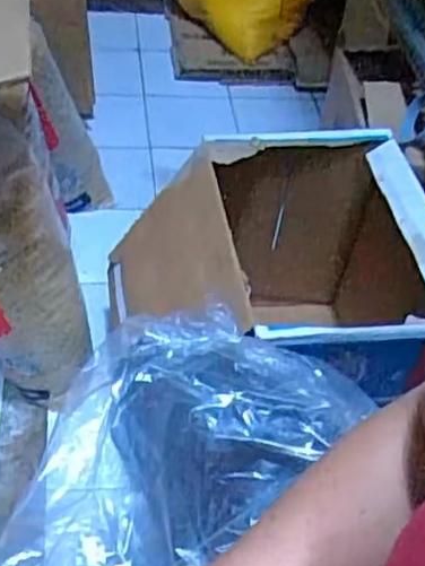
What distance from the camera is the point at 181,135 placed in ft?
5.298

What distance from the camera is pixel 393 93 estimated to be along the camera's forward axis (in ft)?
3.989

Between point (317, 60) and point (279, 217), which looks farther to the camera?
point (317, 60)

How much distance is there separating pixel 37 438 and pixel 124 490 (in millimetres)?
507

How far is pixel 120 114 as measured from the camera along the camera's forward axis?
1585 mm

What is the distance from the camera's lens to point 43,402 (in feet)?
3.436

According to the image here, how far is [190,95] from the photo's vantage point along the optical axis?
170.8 centimetres

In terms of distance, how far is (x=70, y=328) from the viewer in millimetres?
975

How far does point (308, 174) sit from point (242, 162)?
0.119m

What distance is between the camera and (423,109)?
1.114 metres

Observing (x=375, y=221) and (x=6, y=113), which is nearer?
(x=6, y=113)

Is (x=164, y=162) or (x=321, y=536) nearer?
(x=321, y=536)

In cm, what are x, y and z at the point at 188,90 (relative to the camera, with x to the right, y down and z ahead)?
(-5.9, -44.0, 171.7)

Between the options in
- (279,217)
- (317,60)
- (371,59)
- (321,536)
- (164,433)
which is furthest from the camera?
(317,60)

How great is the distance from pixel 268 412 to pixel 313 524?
7.22 inches

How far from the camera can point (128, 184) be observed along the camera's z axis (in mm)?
1455

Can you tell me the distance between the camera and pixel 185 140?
1.606 metres

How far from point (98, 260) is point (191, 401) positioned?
843 mm

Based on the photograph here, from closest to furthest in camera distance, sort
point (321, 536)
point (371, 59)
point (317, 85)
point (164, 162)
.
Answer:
point (321, 536) → point (371, 59) → point (164, 162) → point (317, 85)

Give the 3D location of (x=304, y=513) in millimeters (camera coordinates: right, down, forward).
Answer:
(48, 119, 368)

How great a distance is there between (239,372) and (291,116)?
1227 mm

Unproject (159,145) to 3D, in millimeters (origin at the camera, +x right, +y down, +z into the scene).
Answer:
(-113, -289, 1560)

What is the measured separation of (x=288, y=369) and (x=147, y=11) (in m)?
1.582
